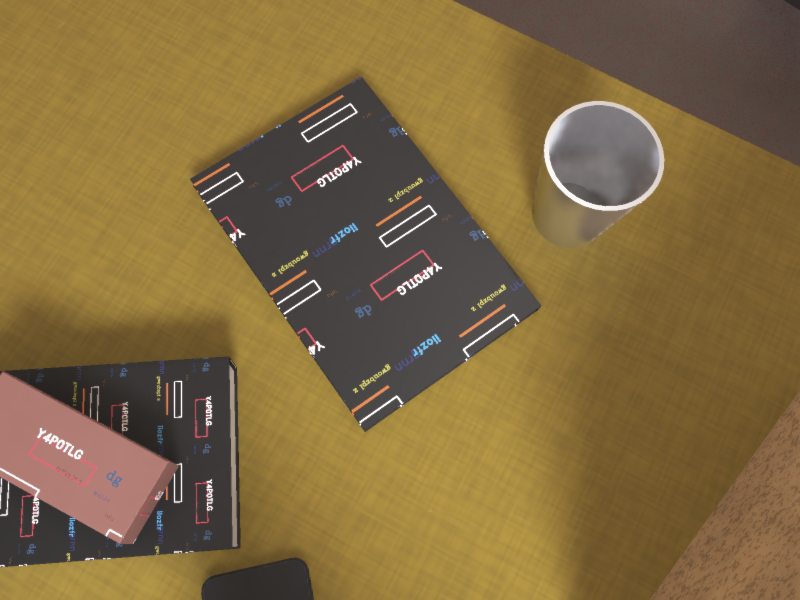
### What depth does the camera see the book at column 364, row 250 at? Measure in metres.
0.583

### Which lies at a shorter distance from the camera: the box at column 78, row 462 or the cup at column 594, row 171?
box

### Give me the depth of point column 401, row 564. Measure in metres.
0.534

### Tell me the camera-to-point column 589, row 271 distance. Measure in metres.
0.599

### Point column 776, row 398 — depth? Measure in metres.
0.577

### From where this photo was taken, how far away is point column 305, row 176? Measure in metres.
0.597

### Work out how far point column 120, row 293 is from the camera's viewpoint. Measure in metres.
0.579

